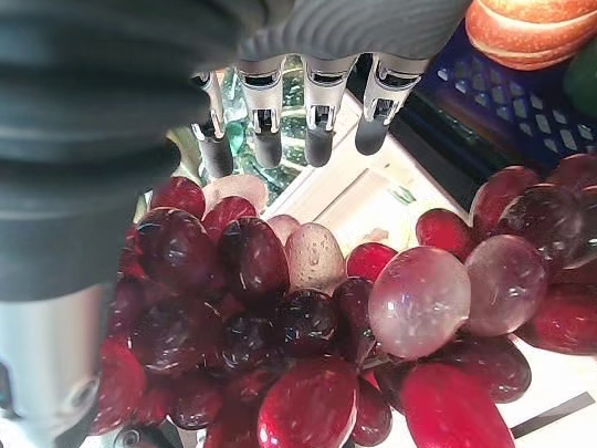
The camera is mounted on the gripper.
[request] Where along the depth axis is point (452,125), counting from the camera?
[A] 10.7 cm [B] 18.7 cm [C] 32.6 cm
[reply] [C]
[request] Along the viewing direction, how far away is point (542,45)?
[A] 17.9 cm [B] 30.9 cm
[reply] [B]
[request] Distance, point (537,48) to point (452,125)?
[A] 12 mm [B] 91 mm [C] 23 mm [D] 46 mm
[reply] [B]
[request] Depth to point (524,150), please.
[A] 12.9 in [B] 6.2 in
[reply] [A]
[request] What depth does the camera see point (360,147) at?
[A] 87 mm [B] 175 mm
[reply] [B]
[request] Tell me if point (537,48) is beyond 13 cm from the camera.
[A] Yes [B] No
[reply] [A]
